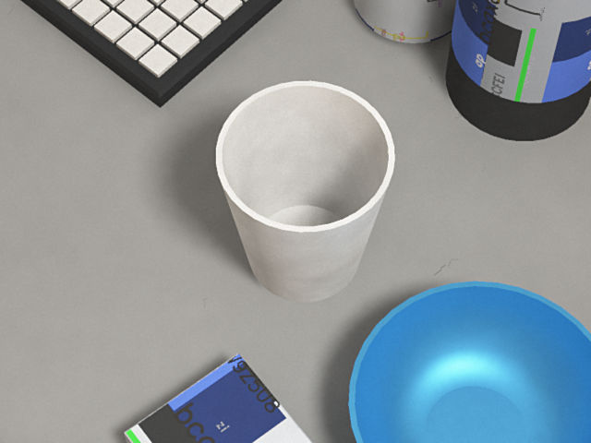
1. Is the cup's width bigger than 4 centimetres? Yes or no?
yes
